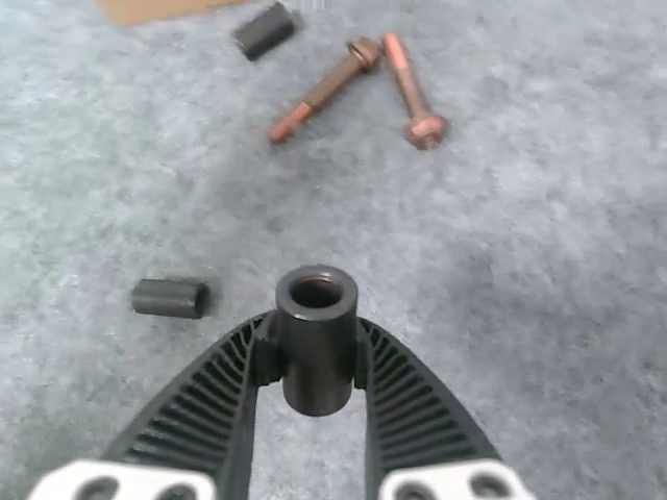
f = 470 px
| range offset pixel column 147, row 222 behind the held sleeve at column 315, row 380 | 14.6 centimetres |
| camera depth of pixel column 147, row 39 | 30.6 centimetres |
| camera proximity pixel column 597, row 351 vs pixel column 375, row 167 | Pixel column 597, row 351 |
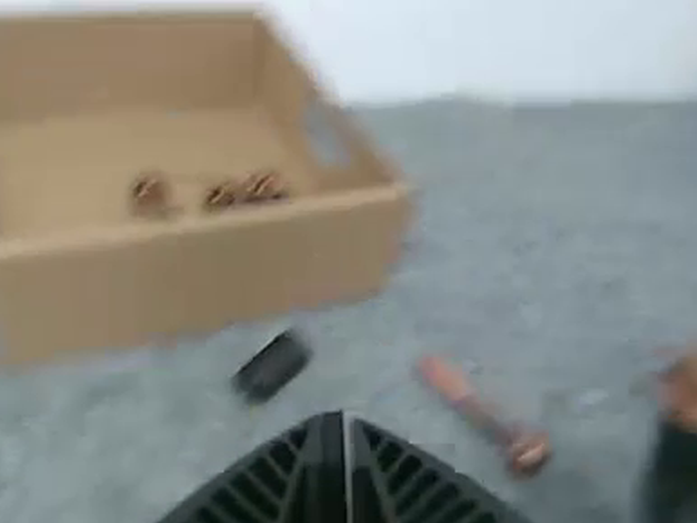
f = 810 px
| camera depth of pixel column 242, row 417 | 34.8 centimetres |
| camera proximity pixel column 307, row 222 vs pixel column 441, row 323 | Pixel column 307, row 222 |
